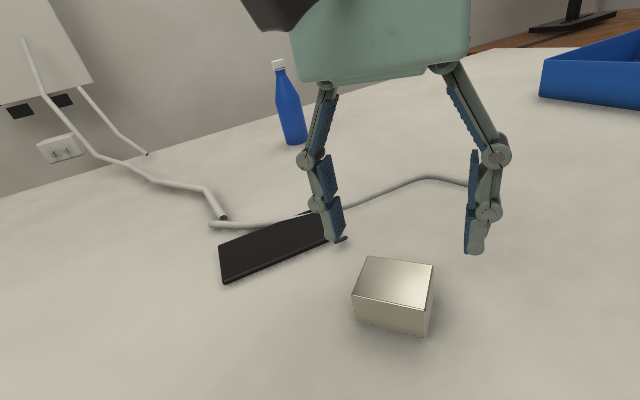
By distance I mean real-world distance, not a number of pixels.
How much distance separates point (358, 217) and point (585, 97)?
0.515 meters

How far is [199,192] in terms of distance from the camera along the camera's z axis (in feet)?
1.805

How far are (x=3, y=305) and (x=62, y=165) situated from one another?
0.932 m

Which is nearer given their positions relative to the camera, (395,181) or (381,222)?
(381,222)

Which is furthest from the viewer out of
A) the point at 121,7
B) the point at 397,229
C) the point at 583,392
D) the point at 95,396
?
the point at 121,7

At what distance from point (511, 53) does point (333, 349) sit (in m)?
1.215

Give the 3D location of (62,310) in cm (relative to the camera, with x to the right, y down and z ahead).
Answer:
(-31.1, 13.3, 35.7)

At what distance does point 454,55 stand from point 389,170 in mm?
350

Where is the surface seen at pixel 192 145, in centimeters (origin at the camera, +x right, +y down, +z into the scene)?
(-37.3, -15.9, 86.4)

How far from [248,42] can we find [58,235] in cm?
93.5

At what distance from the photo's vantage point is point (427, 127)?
2.019 ft

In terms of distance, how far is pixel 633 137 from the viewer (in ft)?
1.395

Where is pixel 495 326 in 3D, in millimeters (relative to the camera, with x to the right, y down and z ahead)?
(139, 100, 234)

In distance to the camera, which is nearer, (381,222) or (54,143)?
(381,222)

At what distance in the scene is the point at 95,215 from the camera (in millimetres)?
577

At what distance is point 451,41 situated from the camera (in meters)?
0.141

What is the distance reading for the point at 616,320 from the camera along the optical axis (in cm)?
22.0

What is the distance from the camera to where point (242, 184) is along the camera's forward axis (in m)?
0.561

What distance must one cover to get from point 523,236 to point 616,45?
26.32 inches

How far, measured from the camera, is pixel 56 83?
2.923 feet

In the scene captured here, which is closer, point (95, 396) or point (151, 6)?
point (95, 396)

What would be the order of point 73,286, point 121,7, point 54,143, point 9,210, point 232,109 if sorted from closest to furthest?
point 73,286, point 9,210, point 54,143, point 121,7, point 232,109

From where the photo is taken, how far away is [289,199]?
18.71 inches
